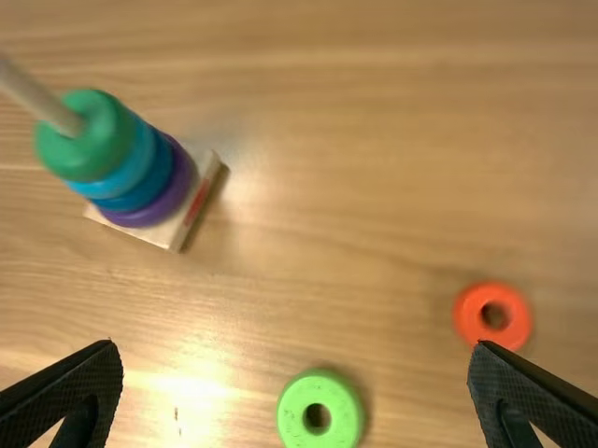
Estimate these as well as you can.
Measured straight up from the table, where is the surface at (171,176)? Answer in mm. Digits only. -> 43
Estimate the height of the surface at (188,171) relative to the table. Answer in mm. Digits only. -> 30
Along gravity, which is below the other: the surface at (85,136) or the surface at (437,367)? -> surface at (437,367)
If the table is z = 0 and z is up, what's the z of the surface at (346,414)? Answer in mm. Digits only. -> 21
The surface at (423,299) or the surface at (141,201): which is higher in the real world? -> surface at (141,201)
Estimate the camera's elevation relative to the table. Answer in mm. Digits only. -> 257
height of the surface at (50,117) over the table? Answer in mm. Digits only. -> 117
